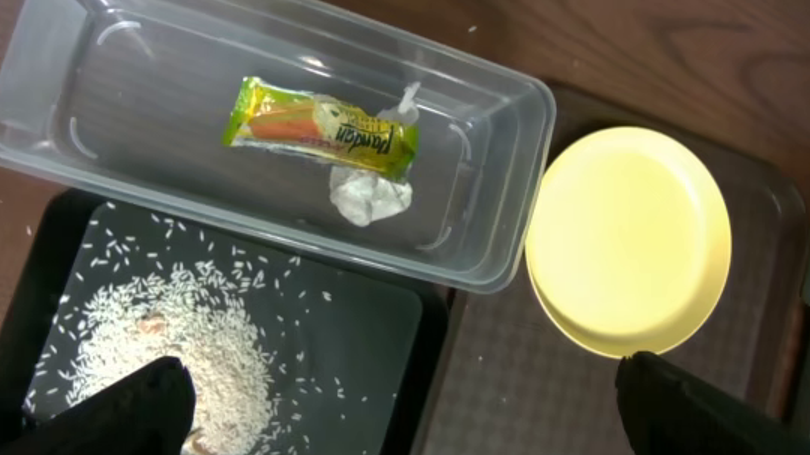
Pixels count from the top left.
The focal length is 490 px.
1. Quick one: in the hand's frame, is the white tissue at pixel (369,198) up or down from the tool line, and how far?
73 millimetres down
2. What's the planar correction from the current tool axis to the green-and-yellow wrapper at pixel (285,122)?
79 millimetres to the left and 23 millimetres down
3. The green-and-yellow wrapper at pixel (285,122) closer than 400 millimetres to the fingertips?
yep
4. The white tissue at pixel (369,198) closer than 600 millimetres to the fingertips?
yep
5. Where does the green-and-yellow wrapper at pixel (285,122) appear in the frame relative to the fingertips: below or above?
above
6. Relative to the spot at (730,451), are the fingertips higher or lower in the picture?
higher
